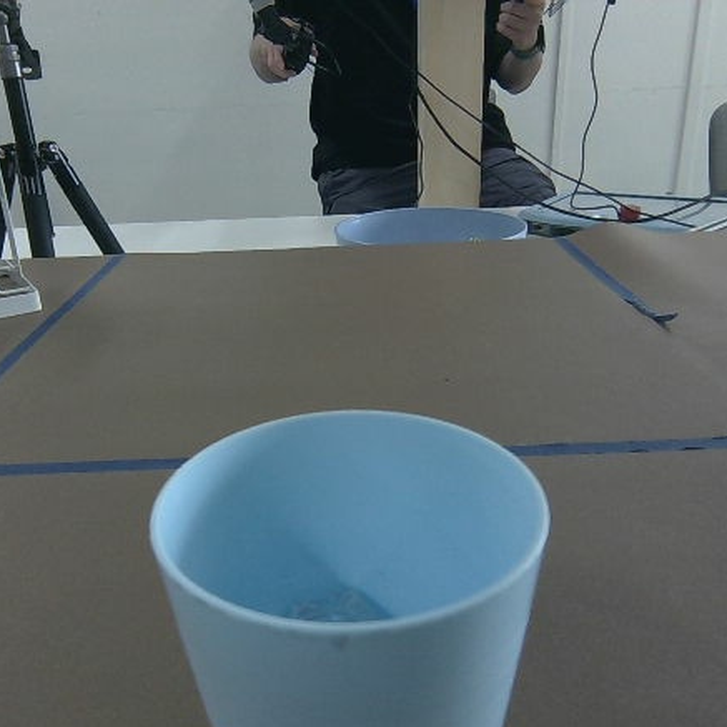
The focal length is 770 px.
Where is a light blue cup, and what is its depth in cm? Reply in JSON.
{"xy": [348, 556], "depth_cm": 19.2}
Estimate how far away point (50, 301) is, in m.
0.58
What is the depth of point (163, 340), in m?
0.49
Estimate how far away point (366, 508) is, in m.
0.19
